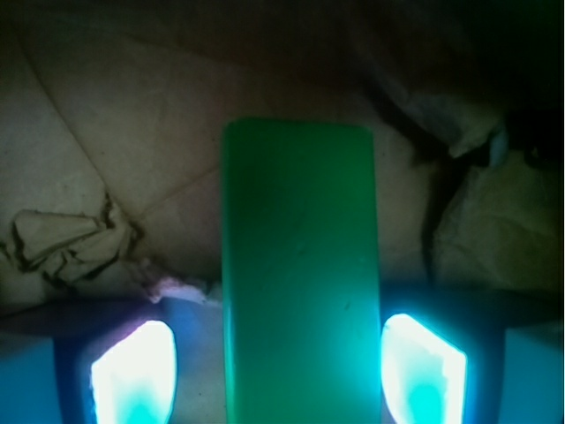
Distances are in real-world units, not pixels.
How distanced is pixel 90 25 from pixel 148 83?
1.8 cm

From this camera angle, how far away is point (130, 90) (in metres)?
0.061

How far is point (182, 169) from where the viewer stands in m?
0.064

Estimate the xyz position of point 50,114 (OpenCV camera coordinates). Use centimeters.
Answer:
(-4.6, -2.1, 5.8)

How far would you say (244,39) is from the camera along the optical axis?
0.064m

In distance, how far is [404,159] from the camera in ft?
0.238

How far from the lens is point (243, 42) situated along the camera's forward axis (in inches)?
2.52

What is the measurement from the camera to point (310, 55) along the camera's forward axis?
0.219 ft

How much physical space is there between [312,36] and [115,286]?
0.072 meters

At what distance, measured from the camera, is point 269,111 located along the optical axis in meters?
0.067

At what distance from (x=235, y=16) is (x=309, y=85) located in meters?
0.022

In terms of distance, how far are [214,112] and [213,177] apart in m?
0.014

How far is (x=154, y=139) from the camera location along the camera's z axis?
0.063 m

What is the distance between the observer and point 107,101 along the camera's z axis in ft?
0.198

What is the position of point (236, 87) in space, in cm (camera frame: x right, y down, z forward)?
(-0.7, -2.9, 6.5)

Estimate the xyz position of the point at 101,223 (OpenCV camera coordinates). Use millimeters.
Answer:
(-35, 2, 61)
